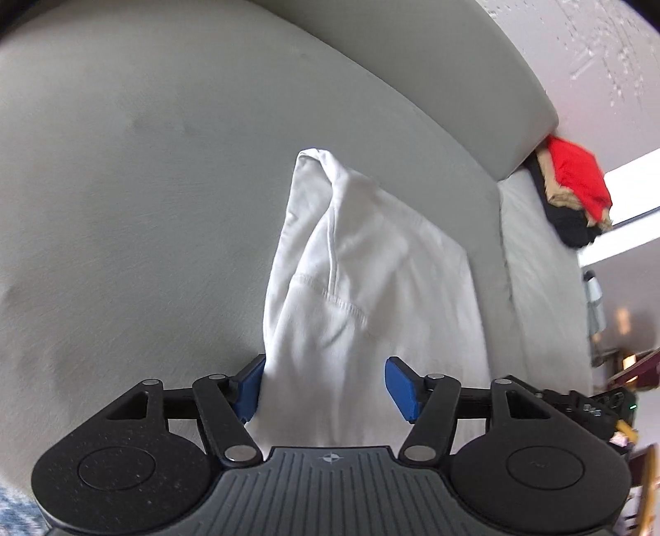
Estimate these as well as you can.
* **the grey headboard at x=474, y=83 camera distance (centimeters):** 42.4
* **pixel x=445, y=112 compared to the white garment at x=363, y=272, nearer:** white garment at x=363, y=272
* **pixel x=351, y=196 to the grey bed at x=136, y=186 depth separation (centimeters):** 7.7
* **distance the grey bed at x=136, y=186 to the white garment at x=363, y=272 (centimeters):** 13.6
